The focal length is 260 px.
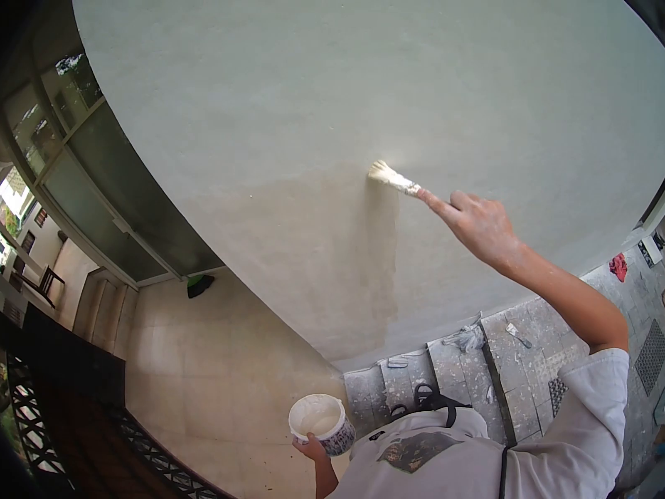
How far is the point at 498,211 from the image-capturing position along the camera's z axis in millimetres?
263

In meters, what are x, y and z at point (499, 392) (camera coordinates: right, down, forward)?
(0.908, 0.799, 1.025)

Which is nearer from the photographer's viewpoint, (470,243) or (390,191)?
(470,243)

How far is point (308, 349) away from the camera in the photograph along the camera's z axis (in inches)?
83.25

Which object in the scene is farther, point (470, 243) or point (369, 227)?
point (369, 227)

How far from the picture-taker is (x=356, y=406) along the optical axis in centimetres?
154.4

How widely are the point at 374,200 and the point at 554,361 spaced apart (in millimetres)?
1495

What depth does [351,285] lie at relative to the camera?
2.203 ft

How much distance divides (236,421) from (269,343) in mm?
916

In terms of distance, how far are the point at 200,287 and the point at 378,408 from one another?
2370mm

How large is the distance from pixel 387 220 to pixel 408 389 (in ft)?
4.38

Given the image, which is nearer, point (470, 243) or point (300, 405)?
point (470, 243)

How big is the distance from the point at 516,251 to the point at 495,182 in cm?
23.2

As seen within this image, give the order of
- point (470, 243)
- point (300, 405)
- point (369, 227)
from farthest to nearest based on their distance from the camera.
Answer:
1. point (300, 405)
2. point (369, 227)
3. point (470, 243)

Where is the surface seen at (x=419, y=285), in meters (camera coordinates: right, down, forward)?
(0.265, 0.112, 0.750)

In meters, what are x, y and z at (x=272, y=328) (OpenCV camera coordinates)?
(-0.573, 0.740, 2.283)

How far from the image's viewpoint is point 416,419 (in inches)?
19.59

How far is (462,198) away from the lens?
287 mm

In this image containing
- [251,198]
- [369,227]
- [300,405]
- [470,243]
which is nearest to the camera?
[470,243]

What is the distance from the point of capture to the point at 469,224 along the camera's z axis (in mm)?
269

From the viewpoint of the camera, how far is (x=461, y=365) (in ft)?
4.05

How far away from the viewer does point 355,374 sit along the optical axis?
169.6cm

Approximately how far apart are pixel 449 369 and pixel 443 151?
1.32 metres
